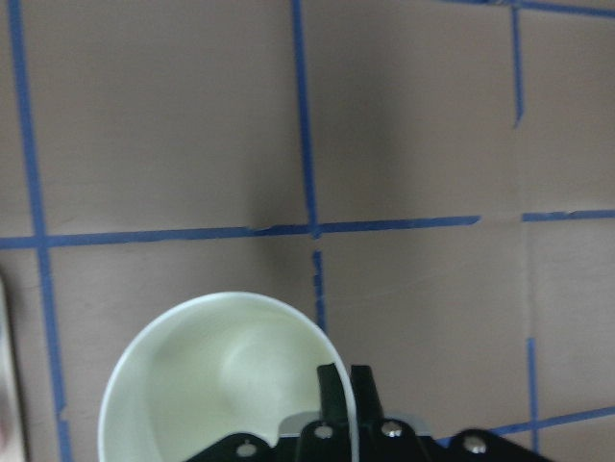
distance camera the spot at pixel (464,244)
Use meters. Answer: Around 0.478 m.
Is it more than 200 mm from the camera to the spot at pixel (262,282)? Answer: yes
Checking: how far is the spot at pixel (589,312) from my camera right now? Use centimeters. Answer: 52.2 cm from the camera.
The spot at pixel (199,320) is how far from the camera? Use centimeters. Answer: Approximately 17.6 cm.
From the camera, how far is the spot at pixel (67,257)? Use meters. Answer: The depth is 0.385 m.
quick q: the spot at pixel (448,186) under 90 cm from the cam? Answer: yes
